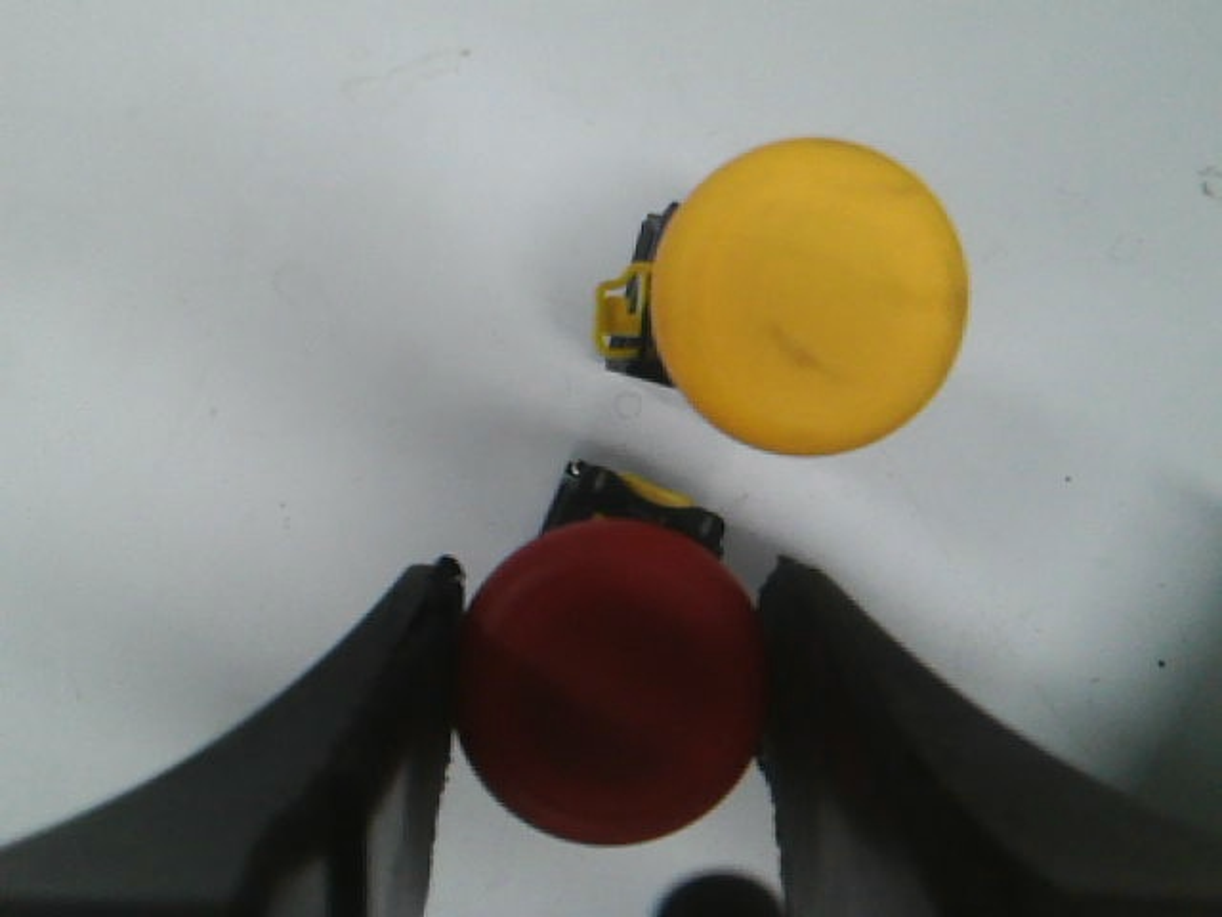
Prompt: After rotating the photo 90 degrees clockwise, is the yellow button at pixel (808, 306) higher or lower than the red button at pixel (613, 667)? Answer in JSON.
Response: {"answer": "lower"}

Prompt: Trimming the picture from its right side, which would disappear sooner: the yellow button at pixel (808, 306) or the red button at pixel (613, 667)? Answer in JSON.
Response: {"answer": "the yellow button"}

